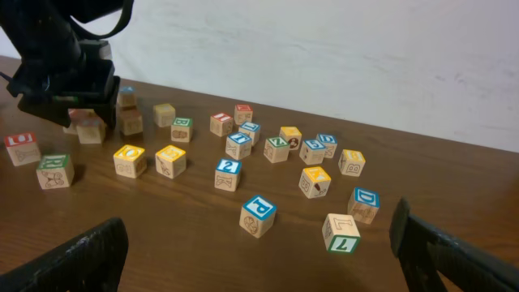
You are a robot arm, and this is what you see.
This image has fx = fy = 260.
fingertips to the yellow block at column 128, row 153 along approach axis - 237 mm
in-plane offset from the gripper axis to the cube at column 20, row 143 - Left 303 mm; down 65 mm
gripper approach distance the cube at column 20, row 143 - 229 mm
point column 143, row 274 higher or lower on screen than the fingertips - Lower
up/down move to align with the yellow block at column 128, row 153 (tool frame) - Down 83 mm
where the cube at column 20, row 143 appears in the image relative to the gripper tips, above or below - Above
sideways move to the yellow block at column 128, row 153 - Left 172 mm
